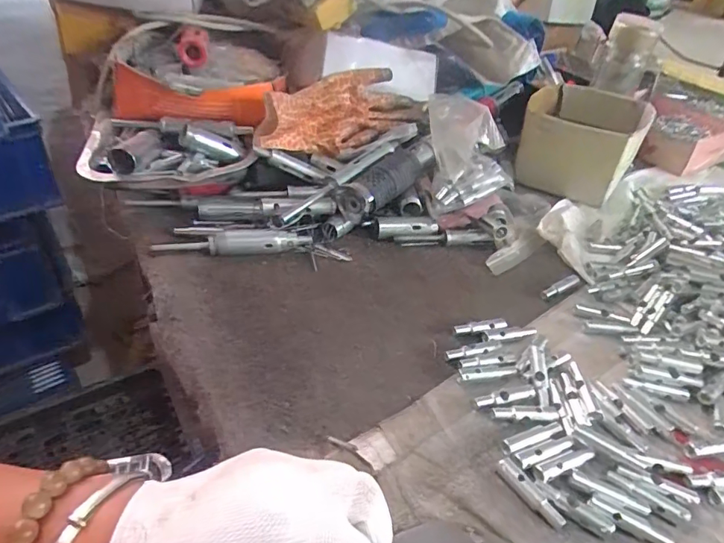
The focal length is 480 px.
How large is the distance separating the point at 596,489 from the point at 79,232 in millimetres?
1219

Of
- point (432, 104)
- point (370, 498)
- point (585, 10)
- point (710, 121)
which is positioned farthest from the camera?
point (585, 10)

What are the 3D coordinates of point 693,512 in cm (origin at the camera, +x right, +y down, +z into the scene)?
(22.4, 16.3, 32.8)

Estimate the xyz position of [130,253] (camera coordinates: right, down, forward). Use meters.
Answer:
(-0.580, -0.044, 1.212)

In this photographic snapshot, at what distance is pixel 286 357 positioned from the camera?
39.4cm

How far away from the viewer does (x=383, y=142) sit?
0.562 metres

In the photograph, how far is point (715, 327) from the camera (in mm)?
442

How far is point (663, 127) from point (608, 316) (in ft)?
1.650

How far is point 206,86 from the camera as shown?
53.7 centimetres

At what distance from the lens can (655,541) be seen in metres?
0.306

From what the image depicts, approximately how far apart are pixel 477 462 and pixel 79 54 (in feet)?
2.356

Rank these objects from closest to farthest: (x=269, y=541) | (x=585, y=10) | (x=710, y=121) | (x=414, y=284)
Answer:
(x=269, y=541)
(x=414, y=284)
(x=710, y=121)
(x=585, y=10)

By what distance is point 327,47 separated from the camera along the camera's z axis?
22.16 inches

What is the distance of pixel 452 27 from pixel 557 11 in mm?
478

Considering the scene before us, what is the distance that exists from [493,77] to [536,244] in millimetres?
255

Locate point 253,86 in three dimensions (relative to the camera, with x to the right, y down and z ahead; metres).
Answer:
(-0.123, -0.209, 0.550)

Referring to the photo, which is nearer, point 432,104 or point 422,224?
point 422,224

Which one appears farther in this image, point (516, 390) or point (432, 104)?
point (432, 104)

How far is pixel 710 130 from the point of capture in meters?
0.784

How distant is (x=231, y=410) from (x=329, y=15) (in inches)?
18.64

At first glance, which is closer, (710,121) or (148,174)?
(148,174)

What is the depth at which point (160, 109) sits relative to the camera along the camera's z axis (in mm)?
544

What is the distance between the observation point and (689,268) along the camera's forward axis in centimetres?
48.0
